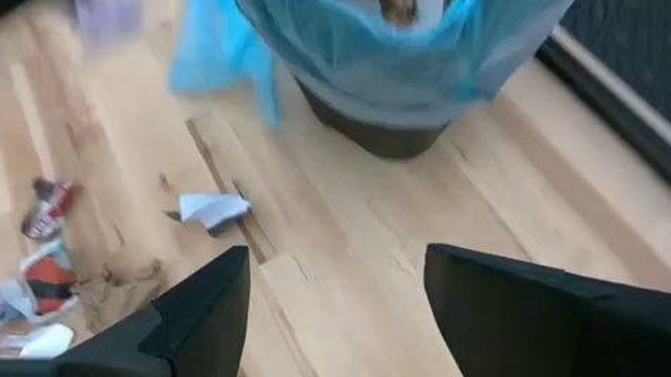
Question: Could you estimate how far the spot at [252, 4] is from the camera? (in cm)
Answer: Somewhere near 31.3cm.

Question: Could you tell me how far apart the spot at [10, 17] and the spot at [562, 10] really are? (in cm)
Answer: It's about 70.6cm.

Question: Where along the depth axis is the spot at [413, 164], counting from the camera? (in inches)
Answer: Estimated at 18.4in.

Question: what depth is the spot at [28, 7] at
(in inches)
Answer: About 24.4in from the camera.

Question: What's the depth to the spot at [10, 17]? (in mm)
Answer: About 616mm from the camera.

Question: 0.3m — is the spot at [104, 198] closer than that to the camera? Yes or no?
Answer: no

